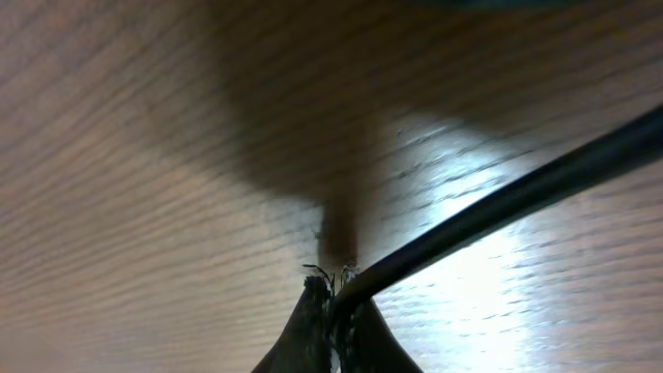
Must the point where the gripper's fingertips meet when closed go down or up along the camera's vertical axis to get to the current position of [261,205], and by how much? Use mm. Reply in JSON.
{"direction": "up", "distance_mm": 29}

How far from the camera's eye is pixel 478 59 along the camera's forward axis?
0.063 meters

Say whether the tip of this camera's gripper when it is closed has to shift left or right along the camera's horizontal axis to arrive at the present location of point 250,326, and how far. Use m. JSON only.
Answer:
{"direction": "left", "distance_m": 0.029}

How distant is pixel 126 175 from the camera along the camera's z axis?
3.73 inches

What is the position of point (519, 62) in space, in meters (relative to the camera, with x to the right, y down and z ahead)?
(0.035, -0.023, 0.062)

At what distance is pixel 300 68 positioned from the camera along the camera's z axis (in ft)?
0.229

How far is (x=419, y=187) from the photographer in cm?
8.0

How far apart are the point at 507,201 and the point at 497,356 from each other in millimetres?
63

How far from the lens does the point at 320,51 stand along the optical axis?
67mm

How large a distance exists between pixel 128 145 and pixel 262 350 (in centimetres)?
9.1

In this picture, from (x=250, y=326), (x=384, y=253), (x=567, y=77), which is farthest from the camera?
(x=250, y=326)

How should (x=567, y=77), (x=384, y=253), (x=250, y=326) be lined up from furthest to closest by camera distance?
(x=250, y=326) → (x=384, y=253) → (x=567, y=77)

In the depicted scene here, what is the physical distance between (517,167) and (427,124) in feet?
0.072

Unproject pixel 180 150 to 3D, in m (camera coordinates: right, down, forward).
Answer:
(-0.038, -0.009, 0.087)

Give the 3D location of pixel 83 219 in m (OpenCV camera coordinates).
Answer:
(-0.080, 0.011, 0.109)

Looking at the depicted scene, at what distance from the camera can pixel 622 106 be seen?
0.062m

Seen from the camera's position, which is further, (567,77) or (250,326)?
(250,326)

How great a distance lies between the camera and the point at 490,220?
0.079m

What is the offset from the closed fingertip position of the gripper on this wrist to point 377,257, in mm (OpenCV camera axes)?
(14, -14, -1)

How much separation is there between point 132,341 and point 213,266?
0.076 m

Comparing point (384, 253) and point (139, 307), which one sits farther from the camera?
point (139, 307)

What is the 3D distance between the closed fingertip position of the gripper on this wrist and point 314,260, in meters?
0.014

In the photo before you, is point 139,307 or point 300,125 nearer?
point 300,125

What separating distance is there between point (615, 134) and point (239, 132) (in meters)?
0.079

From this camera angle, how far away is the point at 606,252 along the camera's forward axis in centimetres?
8.0

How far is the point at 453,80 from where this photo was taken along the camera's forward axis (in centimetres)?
6.5

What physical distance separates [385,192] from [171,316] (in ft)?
0.337
